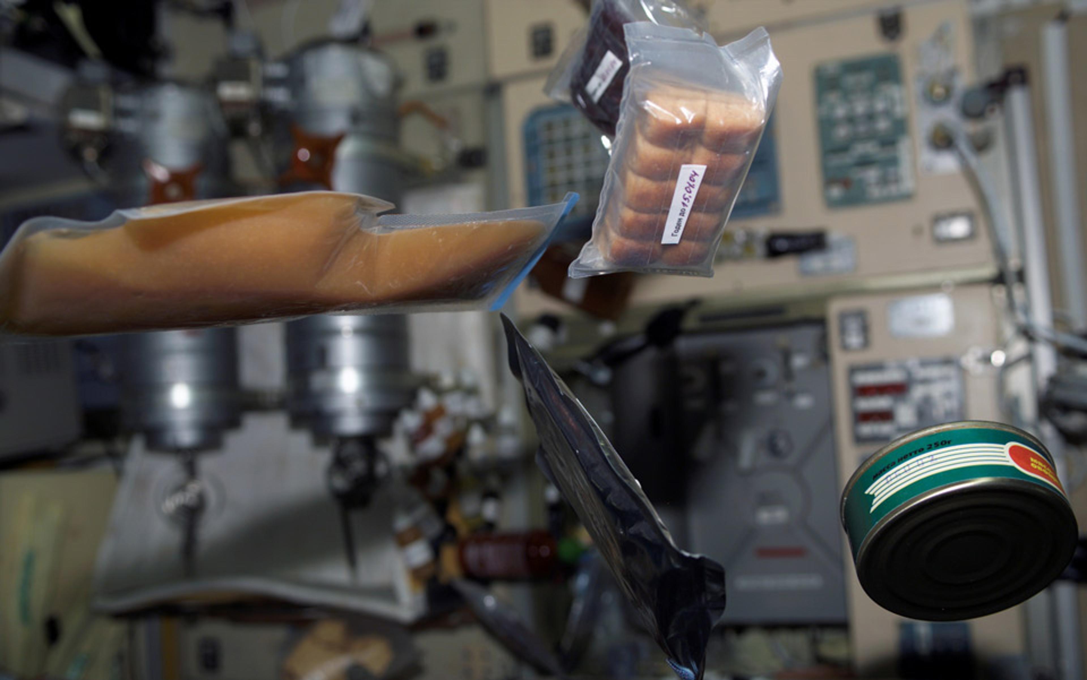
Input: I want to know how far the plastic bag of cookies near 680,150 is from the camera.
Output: Close to 51.3 centimeters.
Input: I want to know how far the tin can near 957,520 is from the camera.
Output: Close to 50.7 centimeters.
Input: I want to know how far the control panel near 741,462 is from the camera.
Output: Close to 99.7 centimeters.
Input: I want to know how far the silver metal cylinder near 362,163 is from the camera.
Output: Close to 99.1 centimeters.
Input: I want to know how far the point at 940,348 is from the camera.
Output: Close to 89.0 centimeters.
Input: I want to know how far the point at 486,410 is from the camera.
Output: Close to 106.2 centimeters.
